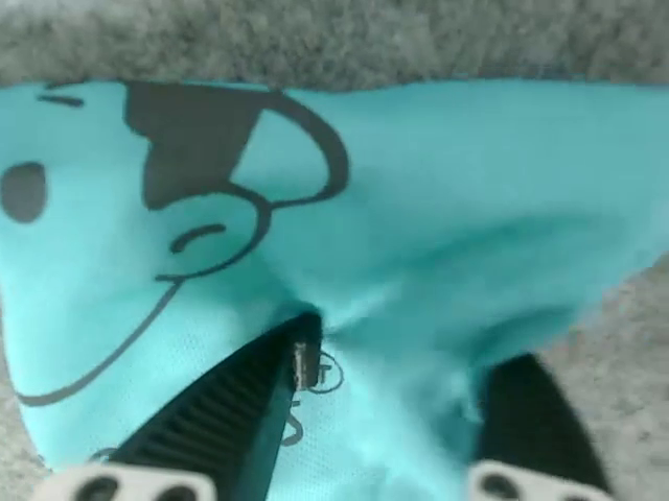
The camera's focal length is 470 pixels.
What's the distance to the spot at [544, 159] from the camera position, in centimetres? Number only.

10.5

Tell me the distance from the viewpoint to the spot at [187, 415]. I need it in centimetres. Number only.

9.1

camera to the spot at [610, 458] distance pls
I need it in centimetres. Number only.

14.4

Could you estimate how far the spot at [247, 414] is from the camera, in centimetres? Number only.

9.3

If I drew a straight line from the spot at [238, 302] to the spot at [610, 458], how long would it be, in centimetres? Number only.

12.2

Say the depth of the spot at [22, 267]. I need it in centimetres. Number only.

11.3

